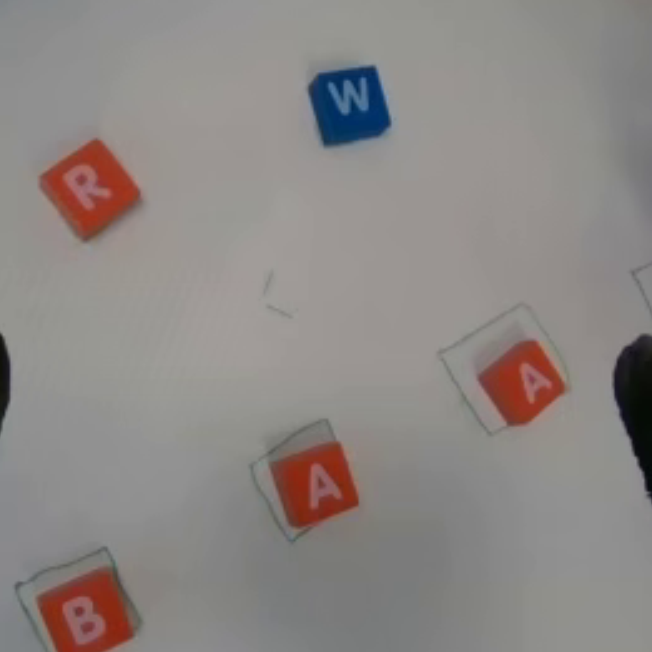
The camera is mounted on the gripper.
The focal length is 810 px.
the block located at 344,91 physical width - 3 centimeters
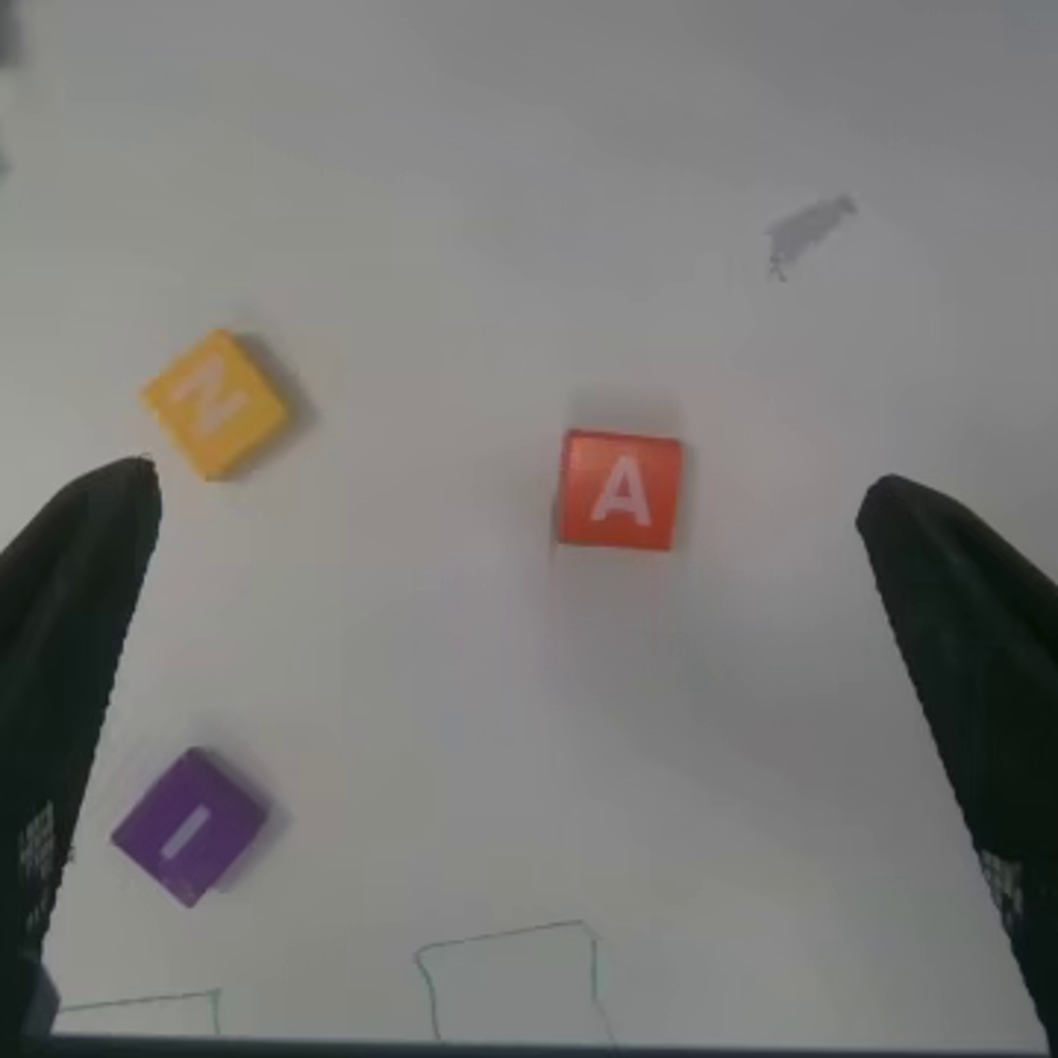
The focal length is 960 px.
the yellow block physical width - 3 centimeters
